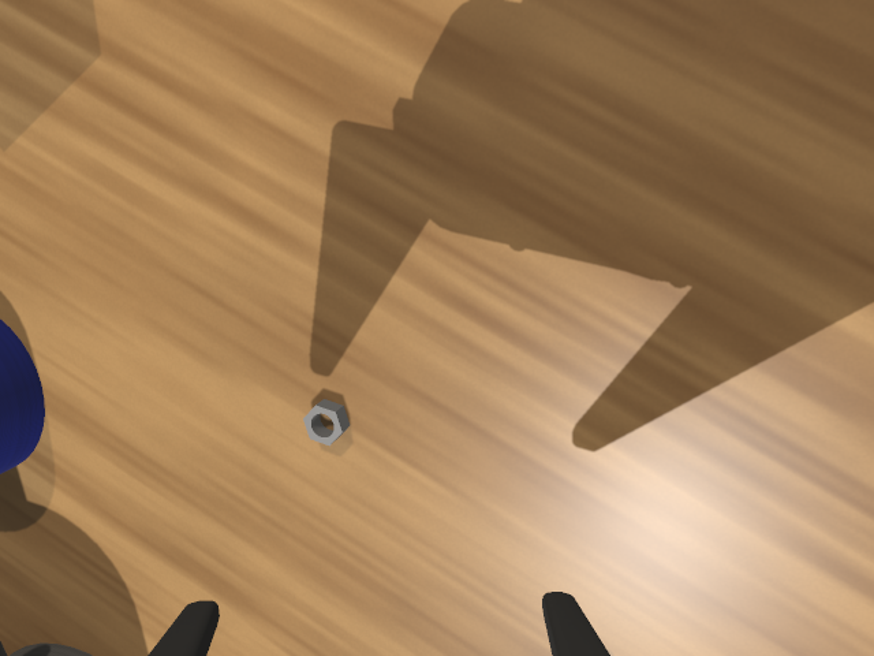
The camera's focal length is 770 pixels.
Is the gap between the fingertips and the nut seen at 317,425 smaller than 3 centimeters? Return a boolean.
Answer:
False
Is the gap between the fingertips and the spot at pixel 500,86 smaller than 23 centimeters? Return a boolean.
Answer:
True
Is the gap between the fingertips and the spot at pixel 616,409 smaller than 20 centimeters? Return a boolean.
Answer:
True
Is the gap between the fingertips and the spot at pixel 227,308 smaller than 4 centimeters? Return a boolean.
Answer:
False
